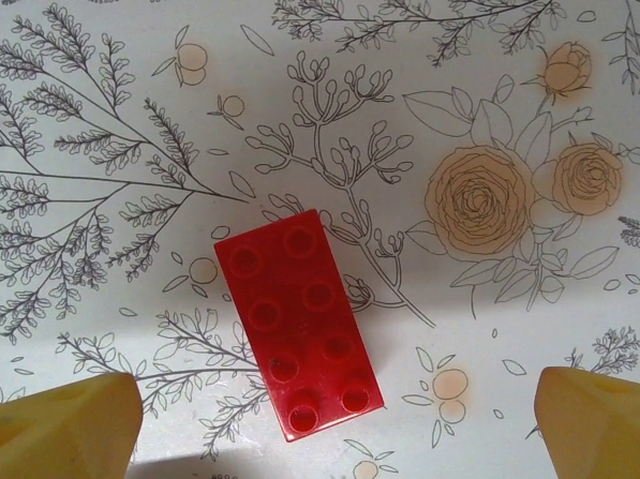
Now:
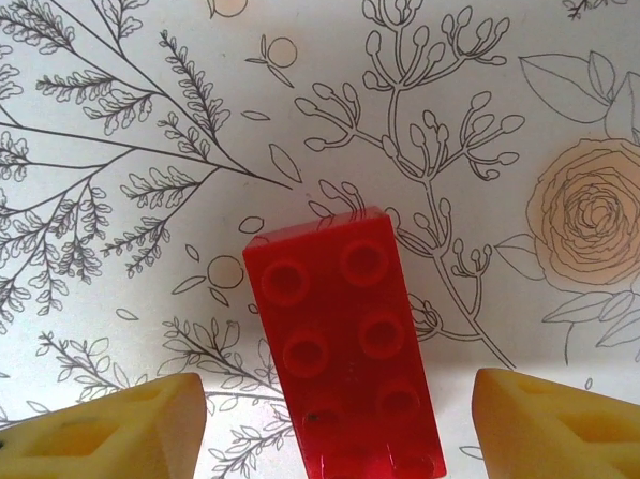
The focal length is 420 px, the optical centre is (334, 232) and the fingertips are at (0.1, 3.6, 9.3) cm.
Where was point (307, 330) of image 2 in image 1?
[264, 295]
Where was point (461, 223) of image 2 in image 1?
[378, 217]
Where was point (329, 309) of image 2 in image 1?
[279, 278]
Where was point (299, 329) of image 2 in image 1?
[258, 295]
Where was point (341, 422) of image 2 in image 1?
[297, 366]
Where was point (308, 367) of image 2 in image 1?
[267, 323]
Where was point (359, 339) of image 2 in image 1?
[302, 299]
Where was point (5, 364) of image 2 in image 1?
[31, 363]
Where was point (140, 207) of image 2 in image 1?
[135, 226]
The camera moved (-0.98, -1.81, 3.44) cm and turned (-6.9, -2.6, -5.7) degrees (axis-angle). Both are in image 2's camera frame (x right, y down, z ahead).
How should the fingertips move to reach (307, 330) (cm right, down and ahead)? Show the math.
Same point in image 1: (264, 295)
Lens distortion: small
With the camera's turn undone = (264, 295) rotated by (6.9, 2.6, 5.7) degrees = (281, 238)
Parallax in y = 238 - 330 = -92 px
Pixels from centre = 238 - 232 = 6 px
Depth = (focal length × move down - pixels from centre × move ahead) / parallax = (420 × (-1.81) - 6 × 3.44) / (-92) = (-760.2 - 20.64) / (-92) = -780.84 / (-92) = 8.5 cm
Right of the camera = (x - centre x) × depth / focal length = (307 - 334) × 8.5 / 420 = -0.5 cm
Down from the camera = (y - centre y) × depth / focal length = (330 - 232) × 8.5 / 420 = 2.0 cm
From the fingertips = (right, down, depth) - fingertips = (-0.5, 2.0, 8.5) - (0.1, 3.6, 9.3) = (-0.6, -1.6, -0.8) cm
Between the fingers? maybe
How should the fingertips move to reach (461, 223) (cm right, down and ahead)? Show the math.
Same point in image 1: (378, 217)
Lens distortion: small
With the camera's turn undone = (378, 217) rotated by (6.9, 2.6, 5.7) degrees = (402, 171)
Parallax in x = 402 - 461 = -59 px
Pixels from centre = 402 - 334 = 68 px
Depth = (focal length × move right - pixels from centre × move ahead) / parallax = (420 × (-0.98) - 68 × 3.44) / (-59) = (-411.6 - 233.92) / (-59) = -645.52 / (-59) = 10.9 cm
Right of the camera = (x - centre x) × depth / focal length = (461 - 334) × 10.9 / 420 = 3.3 cm
Down from the camera = (y - centre y) × depth / focal length = (223 - 232) × 10.9 / 420 = -0.2 cm
From the fingertips = (right, down, depth) - fingertips = (3.3, -0.2, 10.9) - (0.1, 3.6, 9.3) = (3.2, -3.8, 1.6) cm
Between the fingers? no
